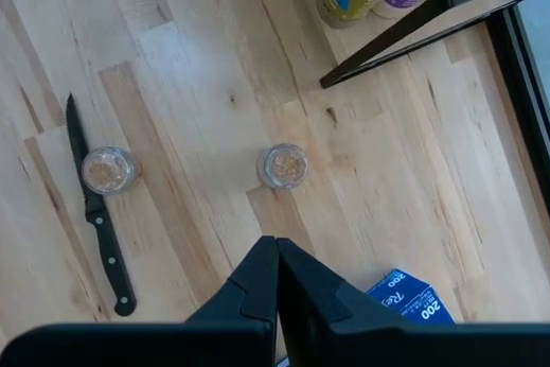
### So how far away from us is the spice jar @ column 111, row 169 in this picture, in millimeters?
272

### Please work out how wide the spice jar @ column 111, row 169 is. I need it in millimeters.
44

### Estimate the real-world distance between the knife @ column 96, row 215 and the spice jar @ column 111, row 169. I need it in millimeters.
71

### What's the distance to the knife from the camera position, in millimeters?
320

